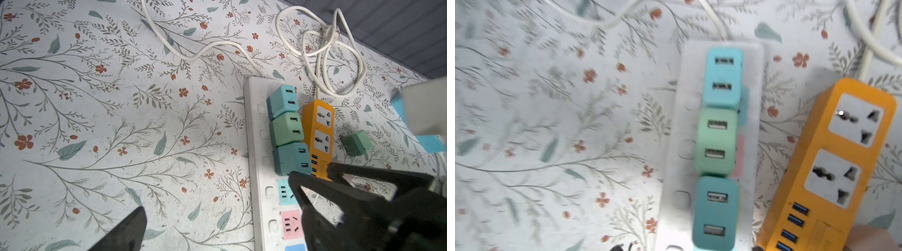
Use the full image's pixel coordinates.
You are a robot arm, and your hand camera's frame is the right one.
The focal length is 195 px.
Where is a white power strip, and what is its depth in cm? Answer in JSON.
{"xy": [669, 241], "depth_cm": 16.2}
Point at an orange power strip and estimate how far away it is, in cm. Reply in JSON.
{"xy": [831, 172], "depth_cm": 15.6}
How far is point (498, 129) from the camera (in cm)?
23.4
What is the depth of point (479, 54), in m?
0.256
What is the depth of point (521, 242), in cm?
20.8
